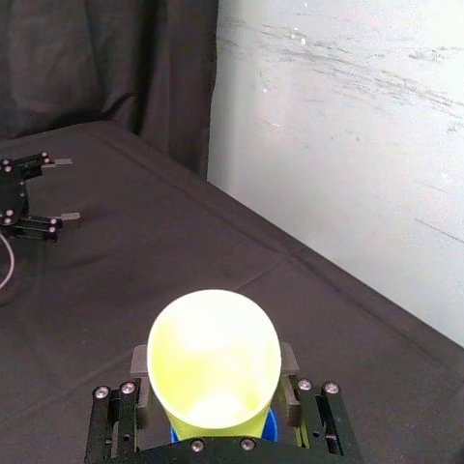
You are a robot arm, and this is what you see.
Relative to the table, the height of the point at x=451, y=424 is 0.0 centimetres.
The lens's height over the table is 32.2 centimetres.
